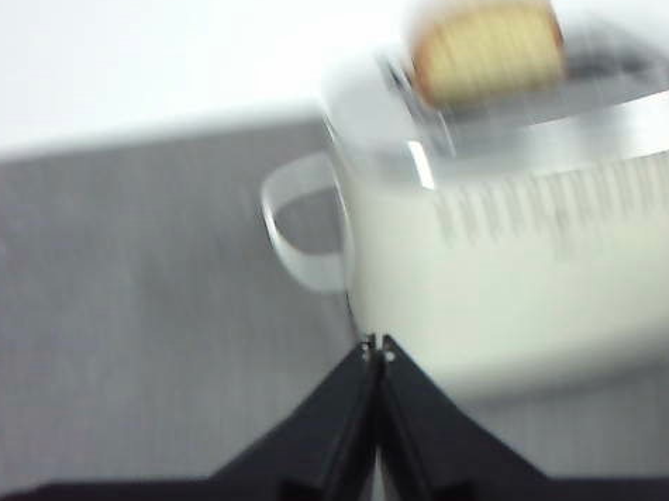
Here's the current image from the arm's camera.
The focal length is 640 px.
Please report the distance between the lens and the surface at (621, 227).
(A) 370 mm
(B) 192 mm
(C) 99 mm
A
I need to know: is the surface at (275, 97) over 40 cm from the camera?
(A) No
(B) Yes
B
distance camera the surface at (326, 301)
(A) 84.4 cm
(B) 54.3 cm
B
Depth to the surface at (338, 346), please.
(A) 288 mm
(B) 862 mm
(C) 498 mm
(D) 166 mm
C
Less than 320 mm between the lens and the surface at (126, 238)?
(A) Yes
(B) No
B
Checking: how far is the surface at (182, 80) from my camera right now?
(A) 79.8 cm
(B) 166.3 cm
A
